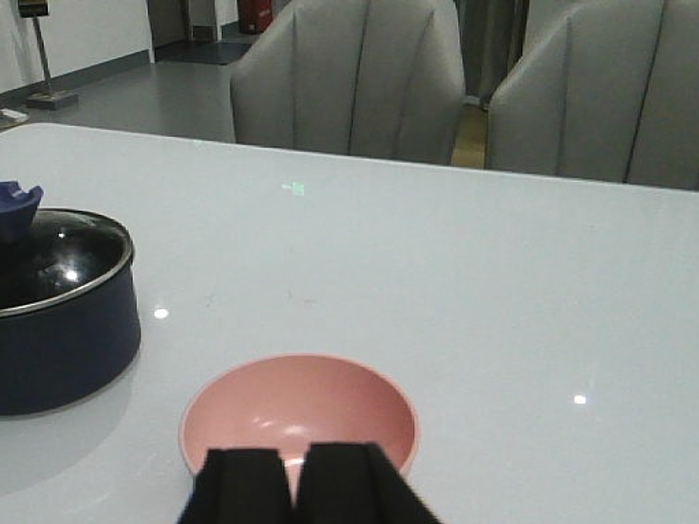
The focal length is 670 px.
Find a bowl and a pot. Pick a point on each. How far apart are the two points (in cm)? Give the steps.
Bowl: at (283, 404), depth ≈ 44.0 cm
Pot: at (18, 304), depth ≈ 44.3 cm
Offset in the image plane ≈ 18.6 cm
Depth offset = 44.3 − 44.0 = 0.3 cm
Straight-line distance = √(offset in the image plane² + depth offset²) = √(18.6² + 0.3²) = 18.6 cm
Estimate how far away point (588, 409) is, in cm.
47.1
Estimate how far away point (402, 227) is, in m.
0.742
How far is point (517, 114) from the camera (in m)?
1.174
